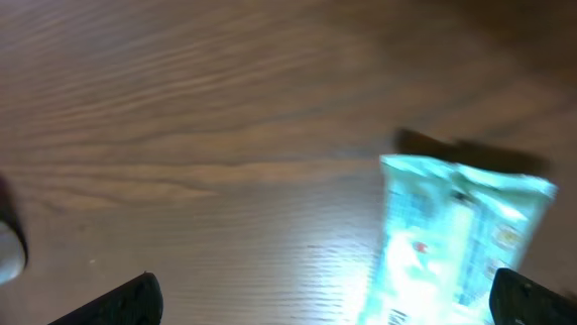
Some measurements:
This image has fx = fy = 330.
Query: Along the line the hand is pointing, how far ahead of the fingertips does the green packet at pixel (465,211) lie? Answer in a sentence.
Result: Moving straight along its axis, the tool tip reaches the level of the green packet at pixel (465,211) after 7.9 cm.
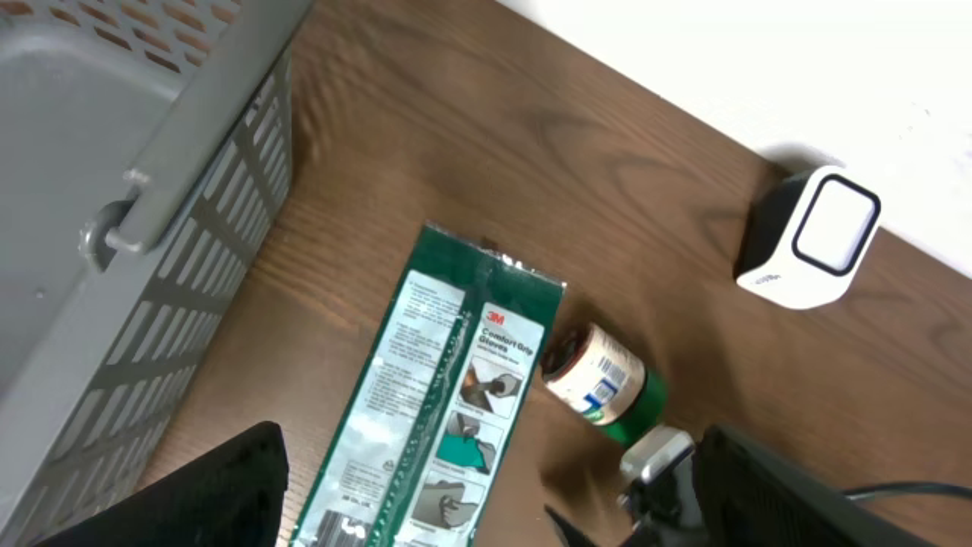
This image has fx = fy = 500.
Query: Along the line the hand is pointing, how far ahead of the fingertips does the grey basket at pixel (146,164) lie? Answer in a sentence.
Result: Moving straight along its axis, the tool tip reaches the level of the grey basket at pixel (146,164) after 6.5 cm.
